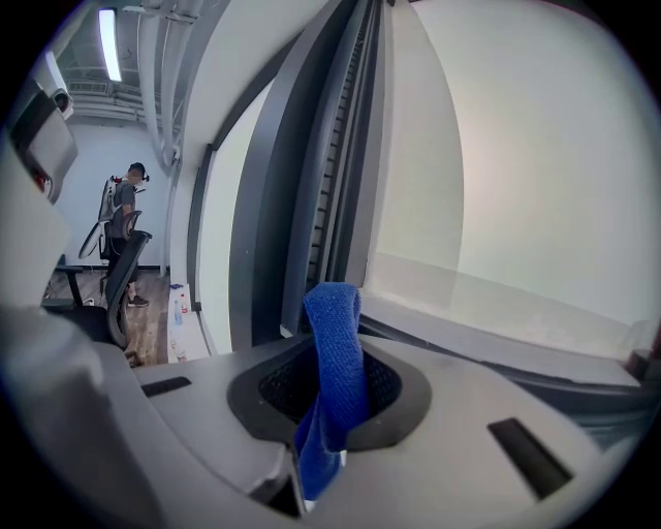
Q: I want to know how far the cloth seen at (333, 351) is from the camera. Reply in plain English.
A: Along the camera's viewing axis, the cloth seen at (333, 351) is 7.1 centimeters out.
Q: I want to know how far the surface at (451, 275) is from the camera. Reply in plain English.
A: Along the camera's viewing axis, the surface at (451, 275) is 12.4 centimeters out.
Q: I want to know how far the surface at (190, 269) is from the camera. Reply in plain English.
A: Along the camera's viewing axis, the surface at (190, 269) is 127.2 centimeters out.
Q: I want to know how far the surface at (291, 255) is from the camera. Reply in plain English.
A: Along the camera's viewing axis, the surface at (291, 255) is 13.1 centimeters out.
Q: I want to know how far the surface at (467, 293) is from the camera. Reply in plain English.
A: Along the camera's viewing axis, the surface at (467, 293) is 11.4 centimeters out.
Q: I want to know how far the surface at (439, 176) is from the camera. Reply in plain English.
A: Along the camera's viewing axis, the surface at (439, 176) is 12.7 centimeters out.
